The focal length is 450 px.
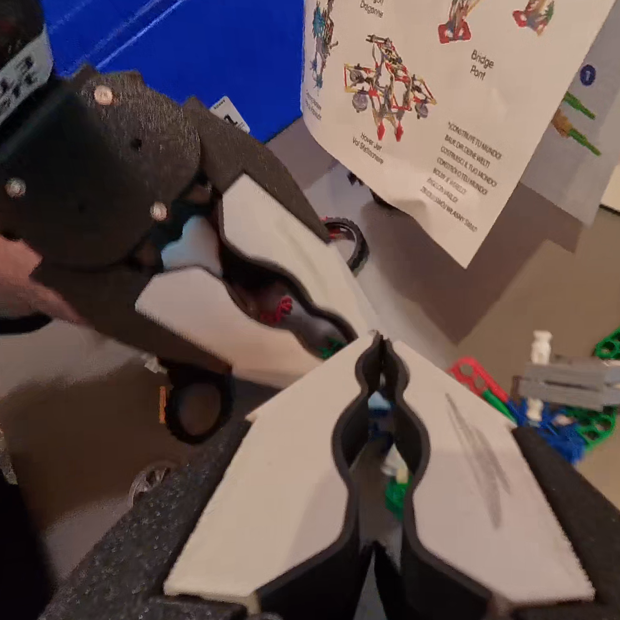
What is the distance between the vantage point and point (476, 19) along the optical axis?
0.14 meters

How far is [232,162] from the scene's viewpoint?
0.19 m

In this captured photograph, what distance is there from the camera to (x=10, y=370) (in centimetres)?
39.4

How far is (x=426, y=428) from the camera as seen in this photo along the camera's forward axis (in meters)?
0.09

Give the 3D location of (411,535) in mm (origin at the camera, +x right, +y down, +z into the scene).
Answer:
(17, 36, 65)

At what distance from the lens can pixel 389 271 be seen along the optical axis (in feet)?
0.89

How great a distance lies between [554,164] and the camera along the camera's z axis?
0.19m

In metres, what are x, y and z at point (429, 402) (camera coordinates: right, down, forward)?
(0.029, 0.021, 0.097)

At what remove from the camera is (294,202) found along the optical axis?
18.5cm

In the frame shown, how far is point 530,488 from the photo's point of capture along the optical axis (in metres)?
0.07

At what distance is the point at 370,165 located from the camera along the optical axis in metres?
0.19

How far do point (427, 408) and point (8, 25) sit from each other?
133 mm

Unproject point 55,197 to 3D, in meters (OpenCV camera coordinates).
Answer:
(-0.081, -0.035, 0.176)
